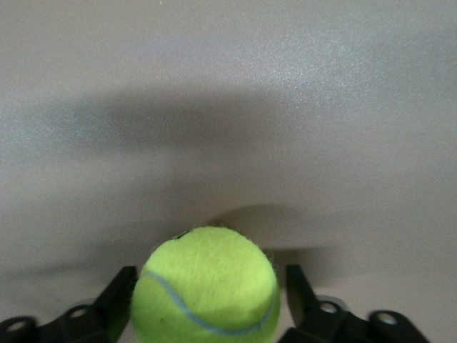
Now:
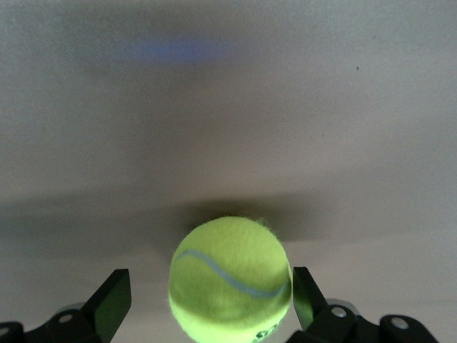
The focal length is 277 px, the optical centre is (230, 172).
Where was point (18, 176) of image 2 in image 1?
out of view
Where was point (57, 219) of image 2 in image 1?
out of view
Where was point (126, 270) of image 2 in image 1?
on the gripper
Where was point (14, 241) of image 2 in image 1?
out of view
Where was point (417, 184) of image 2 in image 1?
out of view
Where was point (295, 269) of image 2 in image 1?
on the gripper
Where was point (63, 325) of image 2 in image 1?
on the gripper
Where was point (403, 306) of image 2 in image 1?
out of view
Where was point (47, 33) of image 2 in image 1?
out of view
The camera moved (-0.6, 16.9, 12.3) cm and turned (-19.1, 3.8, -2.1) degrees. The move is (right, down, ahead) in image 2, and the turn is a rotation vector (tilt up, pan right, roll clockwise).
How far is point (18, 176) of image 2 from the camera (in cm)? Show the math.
Match in image 1: out of view, so can't triangulate
Estimated depth ≈ 15.4 cm
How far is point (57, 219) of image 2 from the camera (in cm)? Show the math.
Match in image 1: out of view, so can't triangulate
Estimated depth ≈ 17.1 cm
